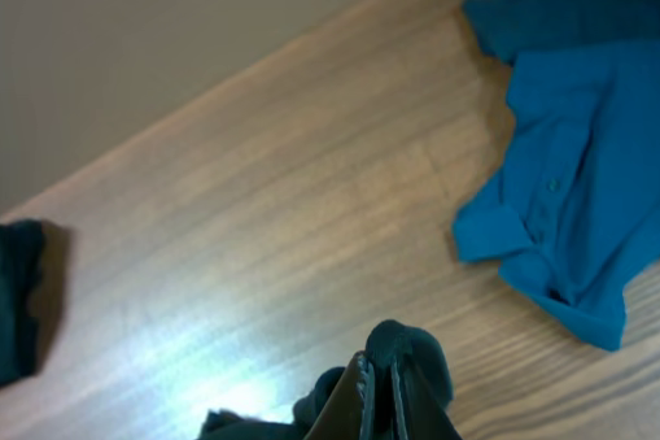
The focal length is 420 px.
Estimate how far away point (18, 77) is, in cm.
55.1
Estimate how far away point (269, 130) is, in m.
0.633
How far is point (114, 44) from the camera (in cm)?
56.9
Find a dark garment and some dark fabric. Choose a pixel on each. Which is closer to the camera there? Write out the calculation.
Dark garment: at (12, 243), depth ≈ 61.6 cm
Dark fabric: at (580, 212), depth ≈ 42.0 cm
Compare the depths: 42.0 < 61.6
Answer: dark fabric
